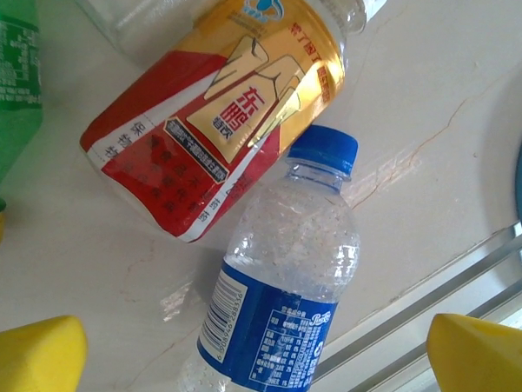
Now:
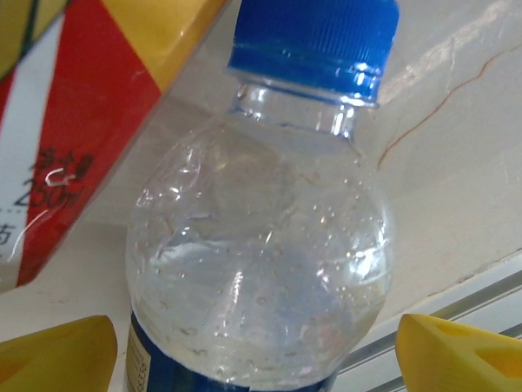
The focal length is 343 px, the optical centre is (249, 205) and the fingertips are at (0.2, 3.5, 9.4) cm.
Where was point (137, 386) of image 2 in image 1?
[232, 310]
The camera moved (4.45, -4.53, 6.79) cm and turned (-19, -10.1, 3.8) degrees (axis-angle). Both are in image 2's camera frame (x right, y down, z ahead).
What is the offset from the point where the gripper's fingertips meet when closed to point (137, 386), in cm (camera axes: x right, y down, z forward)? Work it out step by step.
In image 1: (232, 310)
Lens distortion: small
Without the rotation = (232, 310) rotated by (19, 10.1, -3.8) degrees = (296, 192)
Parallax in y = 192 - 386 = -194 px
Pixels from centre = 192 - 205 = -13 px
Depth = (focal length * move down - pixels from centre * move ahead) / parallax = (343 * (-4.53) - (-13) * 6.79) / (-194) = (-1553.79 - (-88.27)) / (-194) = -1465.52 / (-194) = 7.6 cm
Right of the camera = (x - centre x) * depth / focal length = (137 - 249) * 7.6 / 343 = -2.5 cm
Down from the camera = (y - centre y) * depth / focal length = (386 - 205) * 7.6 / 343 = 4.0 cm
Offset = (right, down, depth) - fingertips = (-2.5, 4.0, 7.6) - (0.2, 3.5, 9.4) = (-2.7, 0.5, -1.8) cm
Is that point where the fingertips would close? maybe
